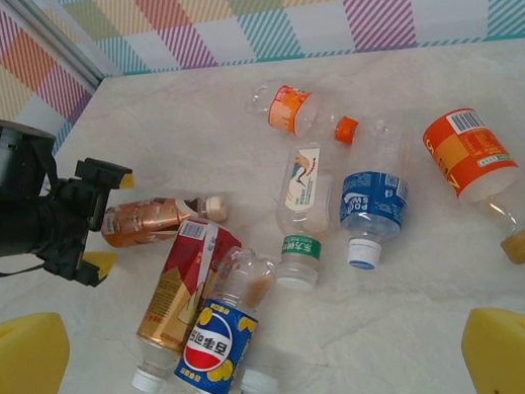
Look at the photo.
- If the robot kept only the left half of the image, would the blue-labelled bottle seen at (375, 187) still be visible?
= no
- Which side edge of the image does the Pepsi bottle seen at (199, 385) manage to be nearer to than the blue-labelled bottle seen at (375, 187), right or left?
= left
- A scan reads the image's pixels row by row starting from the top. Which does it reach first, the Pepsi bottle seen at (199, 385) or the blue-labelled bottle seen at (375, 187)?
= the blue-labelled bottle
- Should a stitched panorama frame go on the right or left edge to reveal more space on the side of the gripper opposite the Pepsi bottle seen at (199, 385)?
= right
